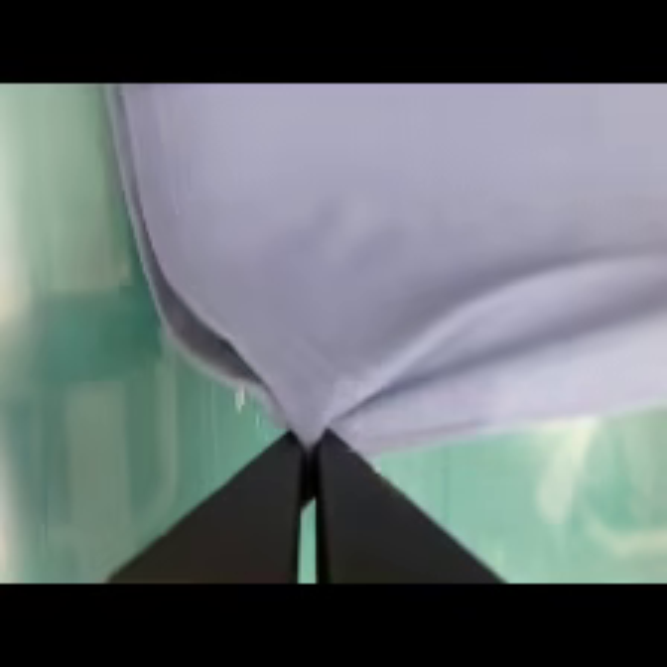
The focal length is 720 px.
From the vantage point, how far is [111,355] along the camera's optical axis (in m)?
0.288

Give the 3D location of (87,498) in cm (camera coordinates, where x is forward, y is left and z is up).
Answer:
(29.3, 9.2, -6.3)

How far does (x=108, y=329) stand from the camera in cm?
28.7

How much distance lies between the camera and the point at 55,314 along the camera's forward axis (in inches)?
10.93

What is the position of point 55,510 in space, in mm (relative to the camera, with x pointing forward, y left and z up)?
(289, 104, -67)

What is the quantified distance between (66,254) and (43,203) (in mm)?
21

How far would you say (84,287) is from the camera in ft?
0.921

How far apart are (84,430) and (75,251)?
0.072 m

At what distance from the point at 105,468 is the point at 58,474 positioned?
0.019 m

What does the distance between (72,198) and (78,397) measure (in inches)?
3.09

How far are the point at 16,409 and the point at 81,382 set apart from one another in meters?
0.026

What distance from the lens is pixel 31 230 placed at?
0.892ft

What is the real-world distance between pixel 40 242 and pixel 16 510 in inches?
4.20

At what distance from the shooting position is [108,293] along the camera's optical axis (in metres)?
0.284

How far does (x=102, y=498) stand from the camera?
296 millimetres

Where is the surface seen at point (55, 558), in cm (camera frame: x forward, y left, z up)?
(29.3, 10.5, -8.8)

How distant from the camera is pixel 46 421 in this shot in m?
0.283

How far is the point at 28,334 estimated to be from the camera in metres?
0.275
